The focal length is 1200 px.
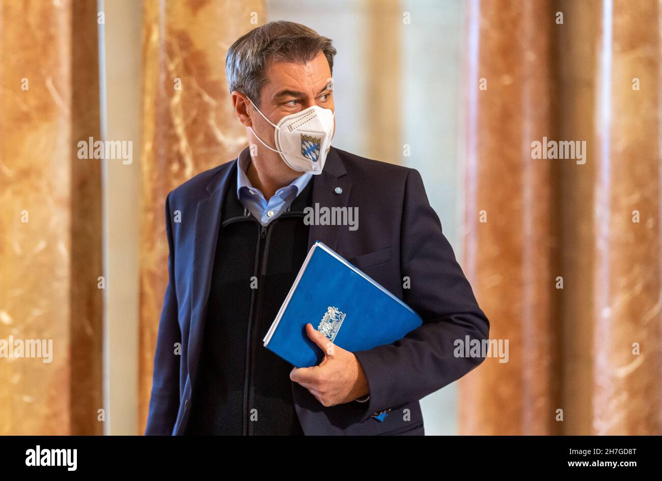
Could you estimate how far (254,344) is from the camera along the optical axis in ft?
8.33

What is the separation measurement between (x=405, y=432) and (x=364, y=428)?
0.15 metres

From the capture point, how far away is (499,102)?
406cm

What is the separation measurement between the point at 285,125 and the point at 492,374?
159cm

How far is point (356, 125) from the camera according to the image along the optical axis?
14.4 feet

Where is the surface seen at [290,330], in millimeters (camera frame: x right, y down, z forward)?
(-79, 173, 2307)

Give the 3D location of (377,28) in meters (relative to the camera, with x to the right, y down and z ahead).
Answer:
(0.17, -0.77, 4.38)

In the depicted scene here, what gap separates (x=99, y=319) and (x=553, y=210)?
165cm

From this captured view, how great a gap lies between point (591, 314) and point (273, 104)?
5.37 feet

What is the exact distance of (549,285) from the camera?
4.14 metres

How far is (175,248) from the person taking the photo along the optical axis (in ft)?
9.70

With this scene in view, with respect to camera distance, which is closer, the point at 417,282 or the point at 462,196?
the point at 417,282

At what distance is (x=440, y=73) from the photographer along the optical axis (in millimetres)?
4336

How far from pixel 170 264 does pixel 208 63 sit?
1.29m

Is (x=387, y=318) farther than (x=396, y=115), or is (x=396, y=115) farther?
(x=396, y=115)

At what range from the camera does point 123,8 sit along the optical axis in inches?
173

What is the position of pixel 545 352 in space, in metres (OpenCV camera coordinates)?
(0.73, 0.38, 4.13)

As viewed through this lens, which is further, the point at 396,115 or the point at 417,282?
the point at 396,115

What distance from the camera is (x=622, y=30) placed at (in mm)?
3949

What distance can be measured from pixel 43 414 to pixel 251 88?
1.77 metres

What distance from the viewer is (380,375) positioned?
2.30m
